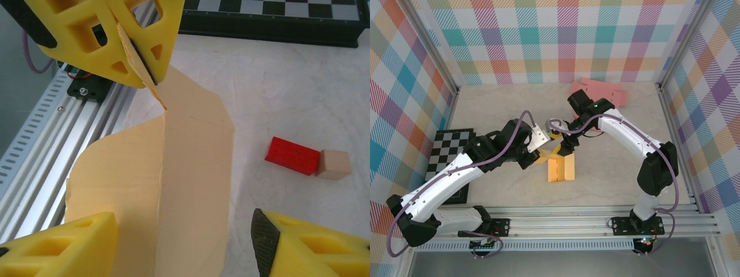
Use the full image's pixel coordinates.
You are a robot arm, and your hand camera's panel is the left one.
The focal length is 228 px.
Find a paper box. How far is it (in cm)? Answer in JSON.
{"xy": [191, 173], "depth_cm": 12.5}
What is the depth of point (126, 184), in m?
0.09
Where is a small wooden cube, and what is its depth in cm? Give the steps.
Location: (334, 163)
Endpoints: (332, 179), (336, 150)
Apparent span = sqrt((336 - 332)^2 + (179 - 150)^2) = 29 px
Actual span ≈ 4.0 cm
Depth = focal length * actual span / apparent span = 228 * 4.0 / 29 = 31.4 cm
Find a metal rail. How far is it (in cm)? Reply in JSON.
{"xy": [46, 126], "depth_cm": 37.9}
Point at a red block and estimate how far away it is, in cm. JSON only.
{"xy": [292, 155], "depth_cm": 30.6}
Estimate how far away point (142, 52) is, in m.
0.08
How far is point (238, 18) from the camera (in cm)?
40.7
